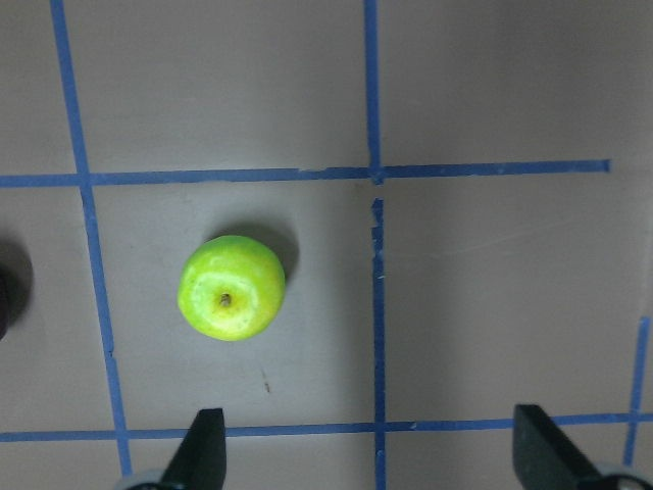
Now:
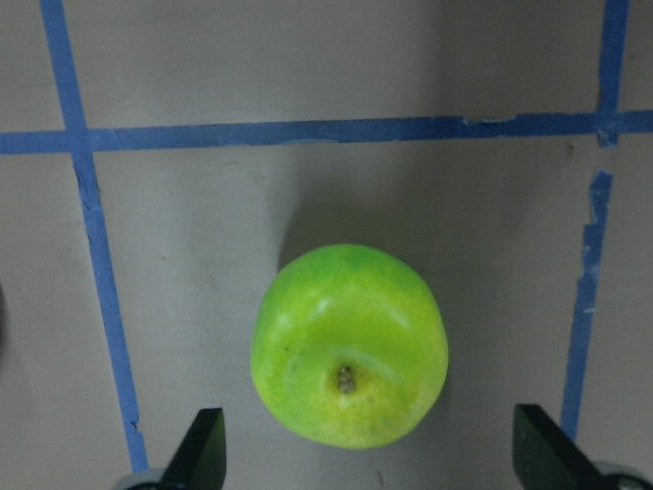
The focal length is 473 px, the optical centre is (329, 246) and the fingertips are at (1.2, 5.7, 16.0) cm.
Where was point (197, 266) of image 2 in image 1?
[151, 251]
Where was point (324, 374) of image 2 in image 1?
[213, 296]
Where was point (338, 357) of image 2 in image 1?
[220, 286]
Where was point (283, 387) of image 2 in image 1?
[191, 302]
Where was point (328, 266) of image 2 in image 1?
[217, 242]
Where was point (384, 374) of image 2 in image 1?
[244, 295]
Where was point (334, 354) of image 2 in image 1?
[217, 285]
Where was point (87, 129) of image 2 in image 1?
[89, 173]
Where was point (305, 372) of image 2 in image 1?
[203, 294]
